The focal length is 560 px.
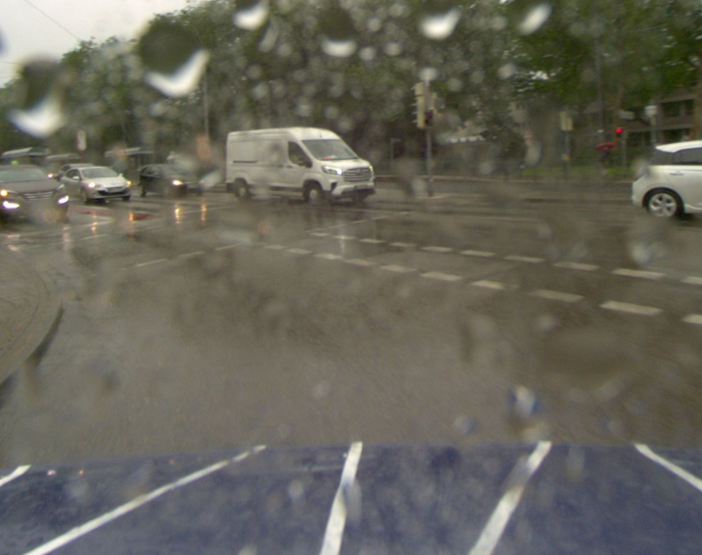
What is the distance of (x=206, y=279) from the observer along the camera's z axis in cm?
823

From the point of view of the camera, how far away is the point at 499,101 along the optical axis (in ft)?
229

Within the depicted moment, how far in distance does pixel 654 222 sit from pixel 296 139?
1012cm

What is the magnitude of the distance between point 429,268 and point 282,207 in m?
9.95

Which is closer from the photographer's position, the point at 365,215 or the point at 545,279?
the point at 545,279

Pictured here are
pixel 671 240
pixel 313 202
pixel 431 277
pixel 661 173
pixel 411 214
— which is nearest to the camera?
pixel 431 277

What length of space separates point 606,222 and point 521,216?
2275mm

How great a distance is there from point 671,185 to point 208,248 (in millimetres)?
8633

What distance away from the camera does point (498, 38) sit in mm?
61249

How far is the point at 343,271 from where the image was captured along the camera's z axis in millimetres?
8208

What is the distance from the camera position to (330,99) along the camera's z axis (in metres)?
53.4

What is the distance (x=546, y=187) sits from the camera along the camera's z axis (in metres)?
22.7

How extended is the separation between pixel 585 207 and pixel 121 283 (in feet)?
34.9

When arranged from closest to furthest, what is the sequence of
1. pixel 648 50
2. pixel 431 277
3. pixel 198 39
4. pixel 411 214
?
pixel 431 277 → pixel 411 214 → pixel 648 50 → pixel 198 39

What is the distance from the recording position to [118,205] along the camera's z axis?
21.3 meters

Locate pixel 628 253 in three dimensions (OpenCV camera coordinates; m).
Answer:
(5.27, -0.48, 10.53)

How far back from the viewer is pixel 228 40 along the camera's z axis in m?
59.4

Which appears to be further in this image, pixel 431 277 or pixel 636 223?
pixel 636 223

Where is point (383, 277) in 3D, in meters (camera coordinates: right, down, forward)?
(0.46, -0.04, 7.56)

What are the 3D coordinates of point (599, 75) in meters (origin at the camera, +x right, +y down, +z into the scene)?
(15.70, -12.56, 32.88)

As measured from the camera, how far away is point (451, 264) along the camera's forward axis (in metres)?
8.23

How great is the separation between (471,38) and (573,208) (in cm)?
6321
